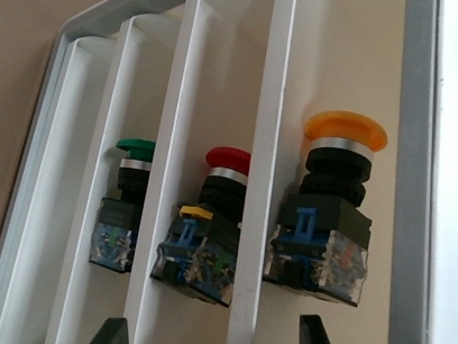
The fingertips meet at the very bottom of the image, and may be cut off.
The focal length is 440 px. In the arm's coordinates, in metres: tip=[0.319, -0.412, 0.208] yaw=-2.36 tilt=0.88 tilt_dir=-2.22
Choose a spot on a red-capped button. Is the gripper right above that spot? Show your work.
Red-capped button: pixel (216, 235)
Spot straight below the gripper: (214, 337)
Gap right in the picture ≈ 0.034 m
Gap up in the picture ≈ 0.033 m
Picture right, in the arm's axes = (cos(yaw), sin(yaw)) = (cos(-2.36), sin(-2.36)) = (-0.710, -0.704)
Picture up, in the arm's axes = (-sin(yaw), cos(yaw)) = (0.704, -0.710)
Move = gap right × picture right + gap up × picture up = 0.034 × (-0.710, -0.704) + 0.033 × (0.704, -0.710) = (-0.001, -0.047) m
Target = tip + move = (0.319, -0.412) + (-0.001, -0.047) = (0.318, -0.459) m
Length of the move = √((-0.001)² + (-0.047)²) = 0.047 m
Lined up (within 0.02 m)? 0.047 ≥ 0.02, so no
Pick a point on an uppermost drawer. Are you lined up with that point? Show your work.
Uppermost drawer: pixel (355, 21)
Spot straight below the gripper: (214, 337)
Gap right in the picture ≈ 0.094 m
Gap up in the picture ≈ 0.141 m
Picture right, in the arm's axes = (cos(yaw), sin(yaw)) = (cos(-2.36), sin(-2.36)) = (-0.710, -0.704)
Picture up, in the arm's axes = (-sin(yaw), cos(yaw)) = (0.704, -0.710)
Move = gap right × picture right + gap up × picture up = 0.094 × (-0.710, -0.704) + 0.141 × (0.704, -0.710) = (0.033, -0.166) m
Target = tip + move = (0.319, -0.412) + (0.033, -0.166) = (0.352, -0.578) m
Length of the move = √(0.033² + (-0.166)²) = 0.169 m
Lined up (within 0.02 m)? 0.169 ≥ 0.02, so no
